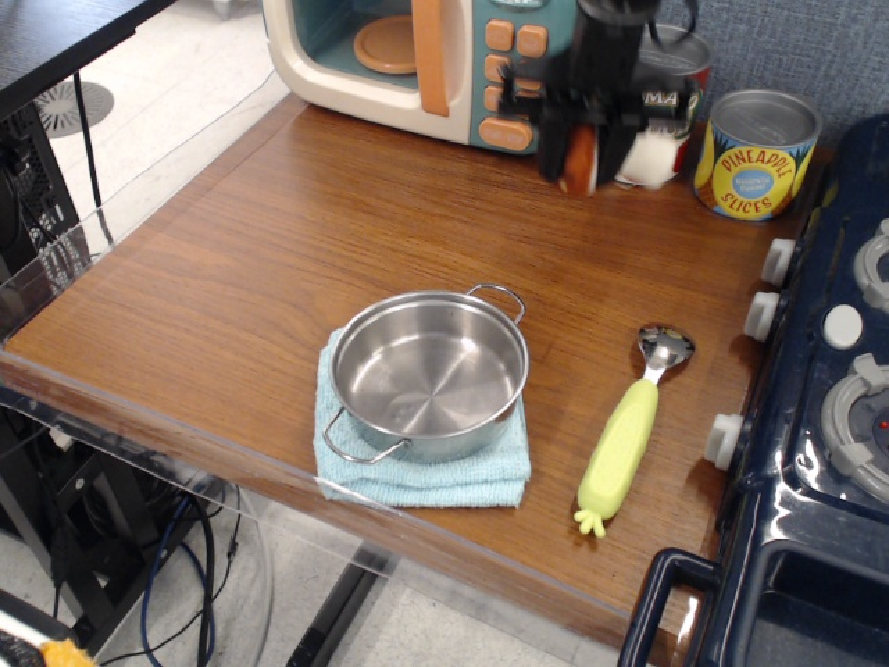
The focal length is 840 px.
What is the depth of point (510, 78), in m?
0.438
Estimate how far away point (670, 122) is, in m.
0.448
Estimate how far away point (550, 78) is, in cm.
43.1
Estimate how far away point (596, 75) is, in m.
0.422
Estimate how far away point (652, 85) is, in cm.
43.1
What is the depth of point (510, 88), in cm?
44.3
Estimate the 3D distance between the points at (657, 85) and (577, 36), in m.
0.048
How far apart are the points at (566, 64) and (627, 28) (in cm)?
5.2
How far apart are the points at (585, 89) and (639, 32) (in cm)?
3.9
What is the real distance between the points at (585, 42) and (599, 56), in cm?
1.1
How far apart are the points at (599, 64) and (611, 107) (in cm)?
3.6
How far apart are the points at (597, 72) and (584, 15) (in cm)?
3.4
